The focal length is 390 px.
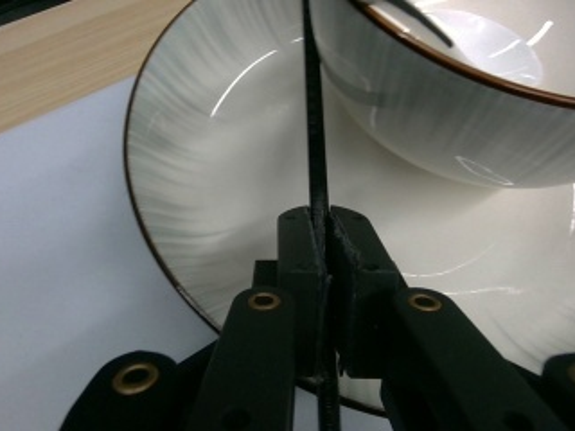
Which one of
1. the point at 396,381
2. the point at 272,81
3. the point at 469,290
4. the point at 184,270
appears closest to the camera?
the point at 396,381

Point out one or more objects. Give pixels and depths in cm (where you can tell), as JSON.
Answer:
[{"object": "black chopstick", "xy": [315, 135]}, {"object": "saucer", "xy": [211, 169], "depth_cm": 13.6}]

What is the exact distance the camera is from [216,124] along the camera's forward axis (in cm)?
14.4

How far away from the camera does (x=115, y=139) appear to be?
0.155 meters

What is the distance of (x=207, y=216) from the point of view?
0.127 meters

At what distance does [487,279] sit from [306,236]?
0.072 m

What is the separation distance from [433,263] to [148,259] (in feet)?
0.316

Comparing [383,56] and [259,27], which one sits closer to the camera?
[383,56]

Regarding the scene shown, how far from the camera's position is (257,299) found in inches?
2.78

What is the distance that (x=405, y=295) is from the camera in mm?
71

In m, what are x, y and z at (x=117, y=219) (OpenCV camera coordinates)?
(-0.061, 0.002, 0.141)

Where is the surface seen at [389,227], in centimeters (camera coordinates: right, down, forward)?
(3.4, 0.4, 13.3)

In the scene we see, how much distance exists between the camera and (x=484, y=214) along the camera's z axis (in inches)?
5.31

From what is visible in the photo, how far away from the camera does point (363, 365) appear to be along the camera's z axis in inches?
2.97

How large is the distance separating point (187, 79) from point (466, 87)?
99 mm

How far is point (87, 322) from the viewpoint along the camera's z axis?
12.5cm

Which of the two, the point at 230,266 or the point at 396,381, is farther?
the point at 230,266

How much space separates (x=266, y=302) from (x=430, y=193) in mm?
90
